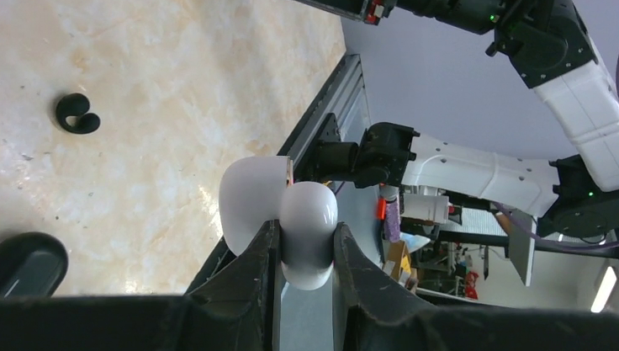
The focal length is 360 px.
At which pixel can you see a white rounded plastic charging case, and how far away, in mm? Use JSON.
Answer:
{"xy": [307, 236], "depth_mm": 131}

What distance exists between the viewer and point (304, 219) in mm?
129

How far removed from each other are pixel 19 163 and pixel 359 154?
1.310 ft

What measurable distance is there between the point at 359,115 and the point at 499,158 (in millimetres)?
361

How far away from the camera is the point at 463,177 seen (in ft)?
1.61

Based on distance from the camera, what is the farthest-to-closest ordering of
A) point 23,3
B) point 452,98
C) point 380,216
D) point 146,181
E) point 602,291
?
point 602,291 > point 380,216 > point 452,98 > point 146,181 > point 23,3

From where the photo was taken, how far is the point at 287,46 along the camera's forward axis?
50.0 centimetres

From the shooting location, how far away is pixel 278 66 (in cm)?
48.3

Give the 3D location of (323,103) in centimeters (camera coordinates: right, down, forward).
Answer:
(2.3, -12.3, 62.4)

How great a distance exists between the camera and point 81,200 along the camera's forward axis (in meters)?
0.24

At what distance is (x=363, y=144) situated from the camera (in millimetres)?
528

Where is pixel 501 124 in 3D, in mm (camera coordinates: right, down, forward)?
(409, -109, 777)

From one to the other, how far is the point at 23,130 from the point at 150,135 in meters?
0.09

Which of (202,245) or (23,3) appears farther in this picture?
(202,245)

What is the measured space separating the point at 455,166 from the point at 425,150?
45 mm

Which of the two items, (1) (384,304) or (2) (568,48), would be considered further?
(2) (568,48)

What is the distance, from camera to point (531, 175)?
0.47 meters

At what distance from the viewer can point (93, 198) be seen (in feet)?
0.82
